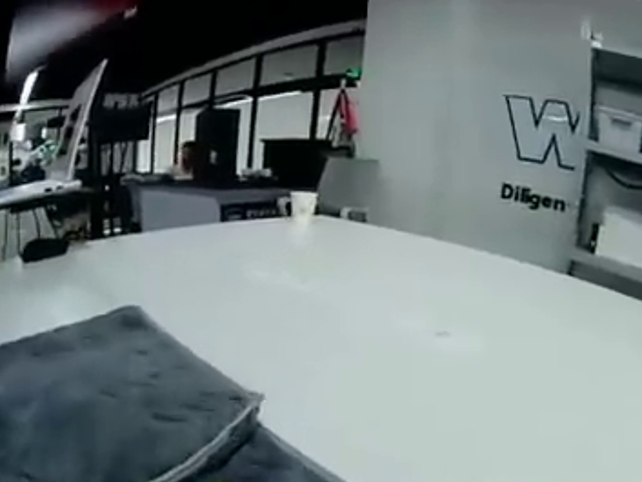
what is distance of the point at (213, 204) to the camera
2.35 m
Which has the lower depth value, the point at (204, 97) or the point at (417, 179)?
The point at (417, 179)
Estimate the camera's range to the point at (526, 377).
0.30 m
